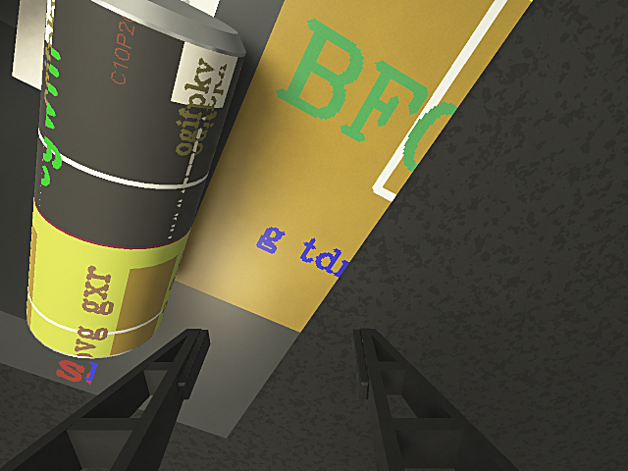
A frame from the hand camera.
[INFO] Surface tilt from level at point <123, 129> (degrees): 16
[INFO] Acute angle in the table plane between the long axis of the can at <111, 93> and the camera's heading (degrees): 21
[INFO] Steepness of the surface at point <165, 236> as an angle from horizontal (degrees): 57
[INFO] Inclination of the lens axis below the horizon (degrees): 61
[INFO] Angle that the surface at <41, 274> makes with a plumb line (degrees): 61
